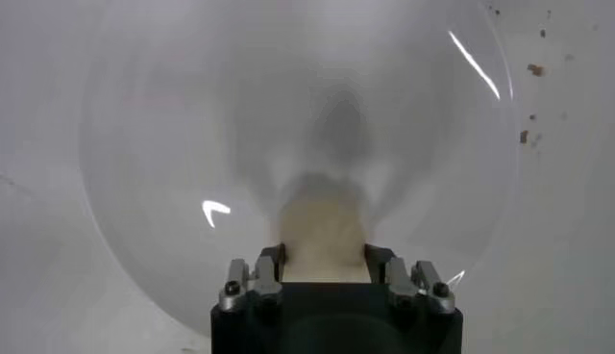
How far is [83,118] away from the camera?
8.06 inches

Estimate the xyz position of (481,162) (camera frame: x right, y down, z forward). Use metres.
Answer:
(0.138, -0.013, 0.253)

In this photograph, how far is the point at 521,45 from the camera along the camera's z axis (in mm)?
254

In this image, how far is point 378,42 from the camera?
0.767 feet

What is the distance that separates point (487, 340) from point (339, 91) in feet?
0.844

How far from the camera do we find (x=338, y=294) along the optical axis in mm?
155

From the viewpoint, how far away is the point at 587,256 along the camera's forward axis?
0.285m

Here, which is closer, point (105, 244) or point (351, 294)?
point (351, 294)

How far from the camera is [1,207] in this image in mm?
228

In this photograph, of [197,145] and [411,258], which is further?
[411,258]

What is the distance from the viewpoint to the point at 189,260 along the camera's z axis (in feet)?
0.786

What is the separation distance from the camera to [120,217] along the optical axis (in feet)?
0.725

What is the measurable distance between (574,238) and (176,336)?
356 mm

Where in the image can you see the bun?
(322, 231)

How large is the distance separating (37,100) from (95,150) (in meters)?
0.063

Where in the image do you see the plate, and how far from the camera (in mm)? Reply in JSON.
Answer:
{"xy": [154, 144], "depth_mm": 225}

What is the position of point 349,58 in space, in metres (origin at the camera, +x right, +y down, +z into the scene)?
(0.029, -0.089, 0.234)

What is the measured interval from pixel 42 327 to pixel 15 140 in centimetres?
14.3

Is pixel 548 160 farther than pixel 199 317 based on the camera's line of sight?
Yes
